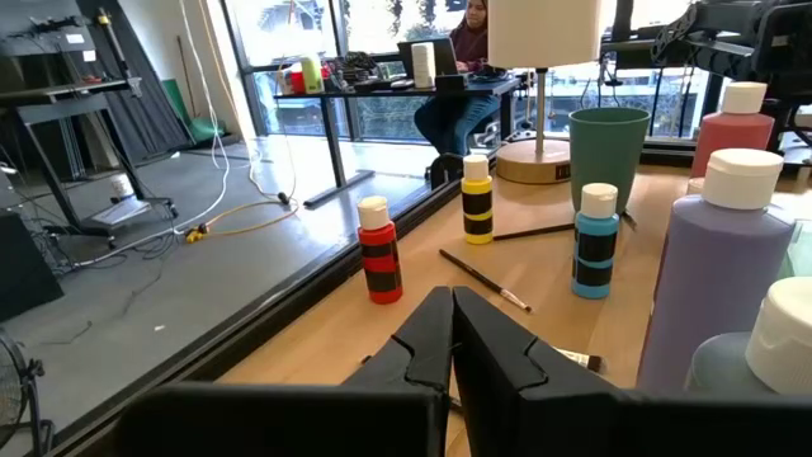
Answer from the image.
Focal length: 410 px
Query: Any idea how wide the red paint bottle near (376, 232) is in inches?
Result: 1.2 in
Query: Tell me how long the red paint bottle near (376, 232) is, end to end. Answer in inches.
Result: 4.1 in
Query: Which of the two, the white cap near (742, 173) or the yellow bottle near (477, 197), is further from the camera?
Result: the yellow bottle
